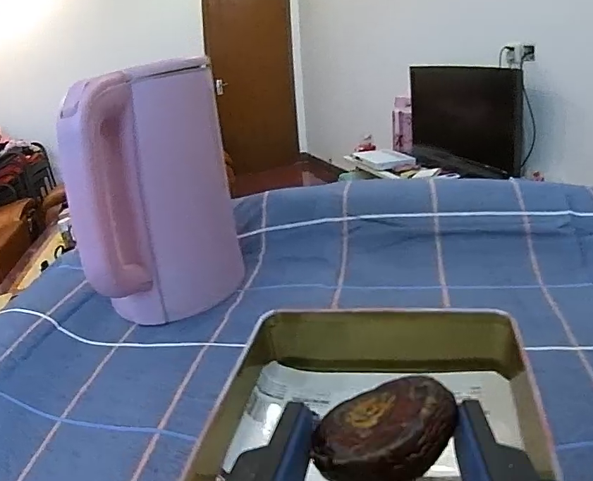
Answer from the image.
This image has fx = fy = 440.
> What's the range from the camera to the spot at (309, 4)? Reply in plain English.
Looks like 145.2 in.
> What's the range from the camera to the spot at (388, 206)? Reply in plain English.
Looks like 16.6 in.
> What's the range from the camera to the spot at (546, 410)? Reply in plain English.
Looks like 7.9 in.
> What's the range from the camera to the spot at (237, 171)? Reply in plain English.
Looks like 171.4 in.
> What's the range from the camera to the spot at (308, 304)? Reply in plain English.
Looks like 13.9 in.
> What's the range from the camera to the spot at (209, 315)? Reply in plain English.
Looks like 14.3 in.
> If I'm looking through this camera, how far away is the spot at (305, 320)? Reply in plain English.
Roughly 10.2 in.
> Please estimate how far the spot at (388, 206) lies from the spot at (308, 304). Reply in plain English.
Around 5.4 in.
